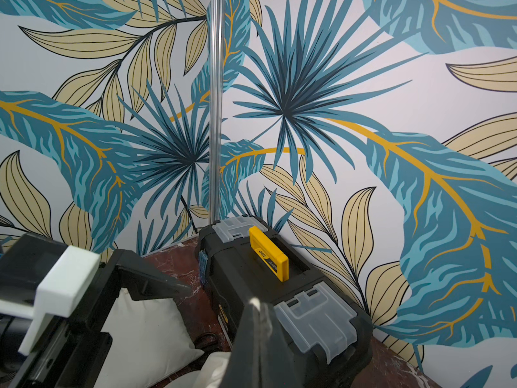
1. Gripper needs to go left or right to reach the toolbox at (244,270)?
Left.
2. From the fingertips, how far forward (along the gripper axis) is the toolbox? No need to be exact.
27 cm.
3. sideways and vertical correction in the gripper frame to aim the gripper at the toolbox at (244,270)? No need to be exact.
3 cm to the left; 25 cm down.
